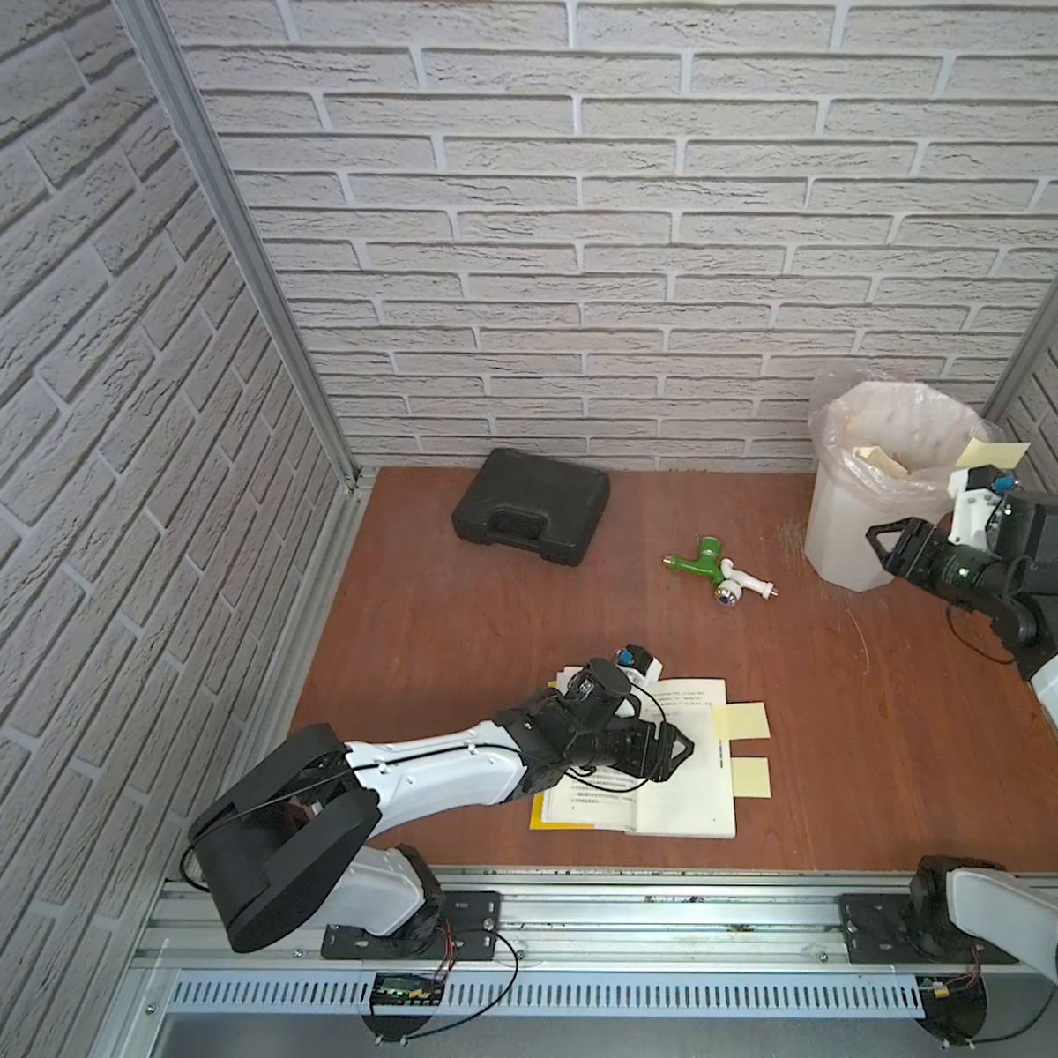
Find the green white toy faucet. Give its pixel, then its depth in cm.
(711, 561), 107.8 cm
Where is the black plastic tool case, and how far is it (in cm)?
(553, 508), 108.9 cm
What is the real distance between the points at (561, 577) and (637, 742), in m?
0.40
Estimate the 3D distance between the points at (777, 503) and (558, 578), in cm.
43.7
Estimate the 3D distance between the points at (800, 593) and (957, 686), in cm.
26.4
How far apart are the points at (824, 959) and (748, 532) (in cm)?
65.1
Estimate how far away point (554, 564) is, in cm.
107.5
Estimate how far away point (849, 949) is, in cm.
74.1
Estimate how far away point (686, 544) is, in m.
1.12
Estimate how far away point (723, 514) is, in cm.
118.7
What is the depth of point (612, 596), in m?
1.06
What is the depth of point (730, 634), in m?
1.02
